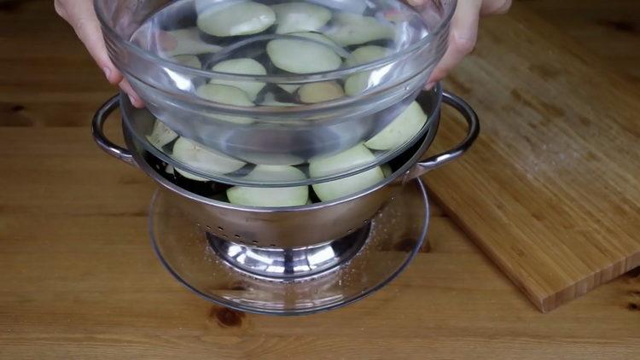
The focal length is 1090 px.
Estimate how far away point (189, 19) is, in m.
0.923
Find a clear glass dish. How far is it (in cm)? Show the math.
Location: (297, 160)
Opposite edges: (138, 145), (422, 137)
Size in pixels = sqrt((422 - 138)^2 + (145 - 137)^2) = 284 px
True size ≈ 20.9 cm
Depth = focal length * true size / size in pixels = 1090 * 20.9 / 284 = 80.2 cm
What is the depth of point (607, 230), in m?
0.896
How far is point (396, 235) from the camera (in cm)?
91.4
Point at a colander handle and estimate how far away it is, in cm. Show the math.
Location: (459, 147)
Opposite edges: (409, 179), (471, 107)
Size in pixels = sqrt((471 - 409)^2 + (179 - 107)^2) = 95 px
True size ≈ 7.3 cm
Depth = focal length * true size / size in pixels = 1090 * 7.3 / 95 = 83.8 cm
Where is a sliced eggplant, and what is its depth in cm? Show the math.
Location: (270, 192)
Opposite edges: (227, 194), (307, 186)
Size in pixels = sqrt((307 - 227)^2 + (194 - 186)^2) = 80 px
True size ≈ 5.9 cm
Depth = focal length * true size / size in pixels = 1090 * 5.9 / 80 = 80.4 cm
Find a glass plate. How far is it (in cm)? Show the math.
Location: (298, 293)
Opposite edges: (167, 267), (421, 246)
Size in pixels = sqrt((421 - 167)^2 + (267 - 246)^2) = 255 px
True size ≈ 20.7 cm
Depth = focal length * true size / size in pixels = 1090 * 20.7 / 255 = 88.5 cm
